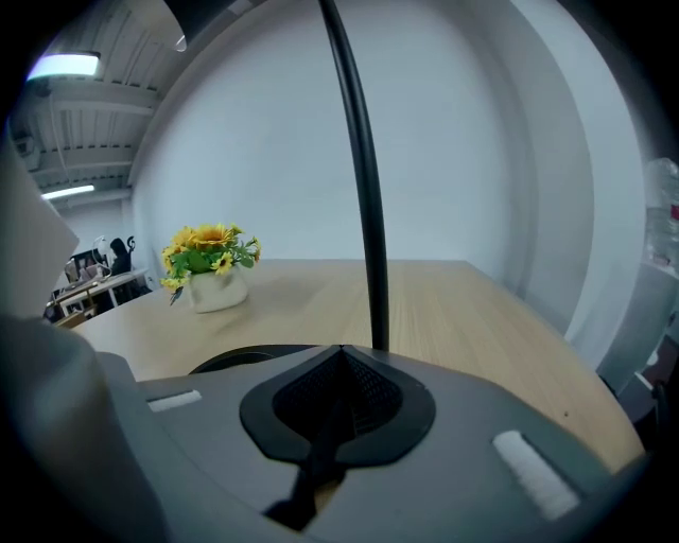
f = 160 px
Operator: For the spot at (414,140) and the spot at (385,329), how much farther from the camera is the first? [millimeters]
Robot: Approximately 317 mm.
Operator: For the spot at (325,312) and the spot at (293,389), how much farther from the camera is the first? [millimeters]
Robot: Approximately 192 mm.
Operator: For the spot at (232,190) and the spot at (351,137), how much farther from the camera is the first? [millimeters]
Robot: Approximately 627 mm.
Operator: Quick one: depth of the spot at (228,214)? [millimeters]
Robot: Approximately 746 mm.
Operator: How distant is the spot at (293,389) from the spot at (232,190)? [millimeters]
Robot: Approximately 959 mm.
